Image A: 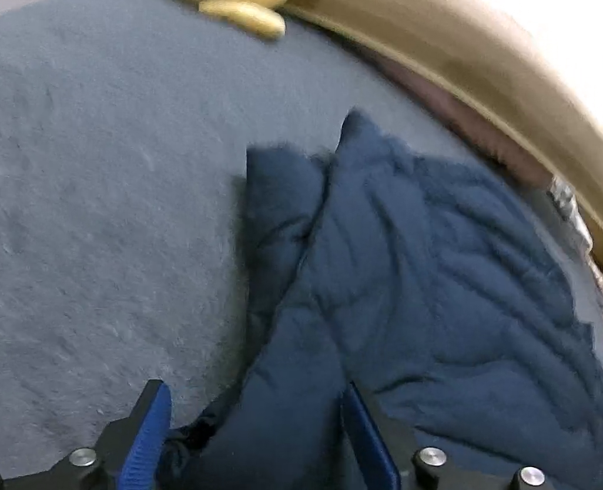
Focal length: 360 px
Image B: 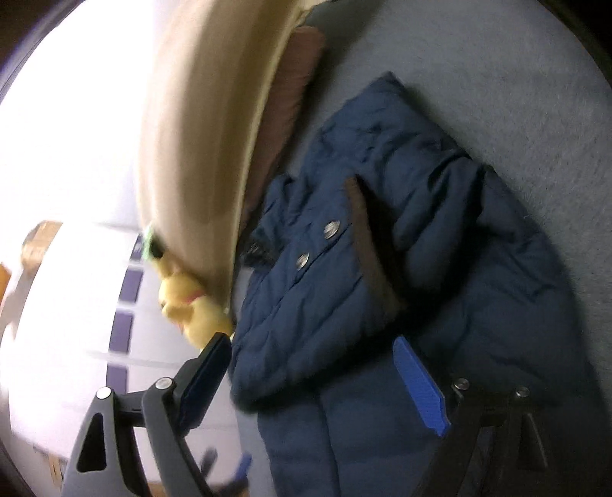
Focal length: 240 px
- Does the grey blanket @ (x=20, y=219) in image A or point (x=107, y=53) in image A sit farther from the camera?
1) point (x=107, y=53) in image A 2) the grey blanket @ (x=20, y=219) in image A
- 1
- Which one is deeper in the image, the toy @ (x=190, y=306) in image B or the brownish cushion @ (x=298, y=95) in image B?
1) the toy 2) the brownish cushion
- 1
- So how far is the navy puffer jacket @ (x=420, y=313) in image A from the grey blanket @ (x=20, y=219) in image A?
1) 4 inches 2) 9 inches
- 2
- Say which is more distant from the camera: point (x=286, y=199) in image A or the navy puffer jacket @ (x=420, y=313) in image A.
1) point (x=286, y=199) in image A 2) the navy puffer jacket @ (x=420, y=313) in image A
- 1
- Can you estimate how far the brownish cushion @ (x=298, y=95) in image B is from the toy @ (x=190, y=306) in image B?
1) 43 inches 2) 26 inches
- 2
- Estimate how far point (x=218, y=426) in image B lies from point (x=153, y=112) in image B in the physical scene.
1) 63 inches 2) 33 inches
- 1
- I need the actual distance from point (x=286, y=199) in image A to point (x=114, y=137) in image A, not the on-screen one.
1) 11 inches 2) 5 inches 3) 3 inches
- 2
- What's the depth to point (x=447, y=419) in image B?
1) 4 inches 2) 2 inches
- 2
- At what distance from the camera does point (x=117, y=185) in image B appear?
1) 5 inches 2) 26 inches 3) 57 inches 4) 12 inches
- 3
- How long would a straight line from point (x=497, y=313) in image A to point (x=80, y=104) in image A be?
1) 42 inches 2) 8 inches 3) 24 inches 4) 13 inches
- 4
